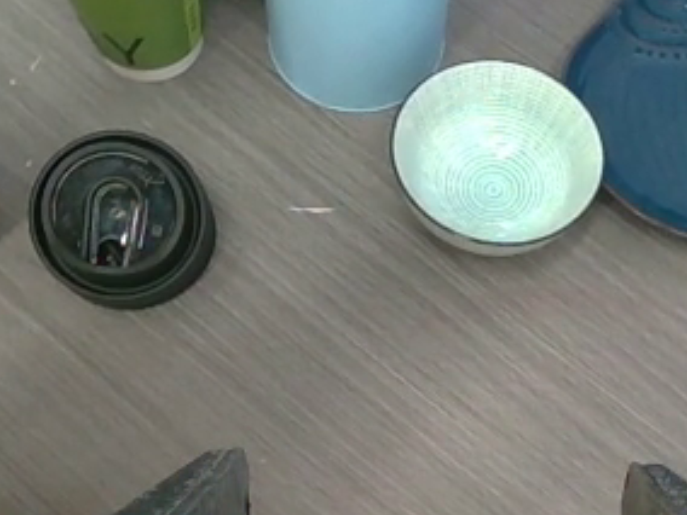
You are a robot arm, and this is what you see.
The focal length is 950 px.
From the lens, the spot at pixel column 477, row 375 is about 501 millimetres away.
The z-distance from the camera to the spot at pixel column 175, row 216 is 497 millimetres.
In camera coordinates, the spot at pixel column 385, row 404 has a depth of 494 millimetres.
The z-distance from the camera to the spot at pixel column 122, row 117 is 574 millimetres.
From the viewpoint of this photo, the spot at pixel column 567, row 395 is 496 millimetres away.
